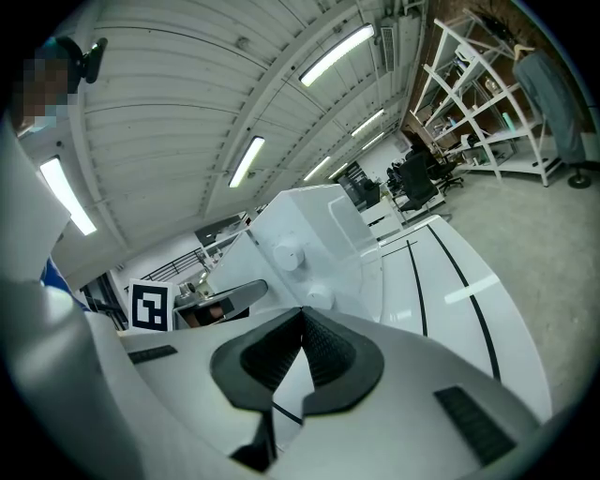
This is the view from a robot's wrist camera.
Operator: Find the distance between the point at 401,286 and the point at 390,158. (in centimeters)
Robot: About 519.9 centimeters
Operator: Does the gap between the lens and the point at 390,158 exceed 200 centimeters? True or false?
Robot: True
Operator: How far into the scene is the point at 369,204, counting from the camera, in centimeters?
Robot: About 290.1 centimeters
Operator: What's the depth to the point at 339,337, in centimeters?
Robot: About 6.4 centimeters
